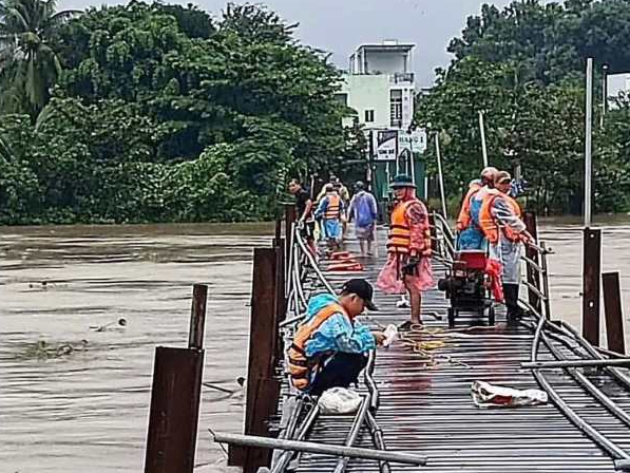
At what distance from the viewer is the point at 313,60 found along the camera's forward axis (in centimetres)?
4889

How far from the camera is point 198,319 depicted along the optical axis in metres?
7.83

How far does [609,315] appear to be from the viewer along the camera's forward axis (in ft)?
40.1

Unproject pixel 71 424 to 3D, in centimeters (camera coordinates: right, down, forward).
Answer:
(-216, 167, 1365)

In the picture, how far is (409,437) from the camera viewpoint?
24.9ft

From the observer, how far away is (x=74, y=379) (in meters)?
16.3

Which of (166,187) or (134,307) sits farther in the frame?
(166,187)

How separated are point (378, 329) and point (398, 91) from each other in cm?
5405

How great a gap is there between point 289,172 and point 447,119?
17.2ft

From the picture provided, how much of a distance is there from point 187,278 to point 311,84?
20.2 m

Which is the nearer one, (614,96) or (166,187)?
(166,187)

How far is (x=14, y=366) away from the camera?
17.4 metres

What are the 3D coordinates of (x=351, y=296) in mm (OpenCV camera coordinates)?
(205, 331, 8525)

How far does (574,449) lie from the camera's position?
7.21 metres

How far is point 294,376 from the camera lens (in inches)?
342

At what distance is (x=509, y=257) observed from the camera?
40.9ft

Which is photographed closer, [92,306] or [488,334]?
[488,334]

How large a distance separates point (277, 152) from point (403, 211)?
3354 centimetres

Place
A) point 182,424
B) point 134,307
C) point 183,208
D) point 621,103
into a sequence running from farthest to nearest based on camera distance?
1. point 621,103
2. point 183,208
3. point 134,307
4. point 182,424

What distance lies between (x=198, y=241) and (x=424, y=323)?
27304 mm

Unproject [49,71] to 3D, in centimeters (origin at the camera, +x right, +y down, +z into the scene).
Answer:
(-894, -555, 5202)

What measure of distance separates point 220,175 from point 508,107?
9616 mm

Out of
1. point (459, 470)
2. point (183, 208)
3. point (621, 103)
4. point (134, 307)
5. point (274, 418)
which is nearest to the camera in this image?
point (459, 470)
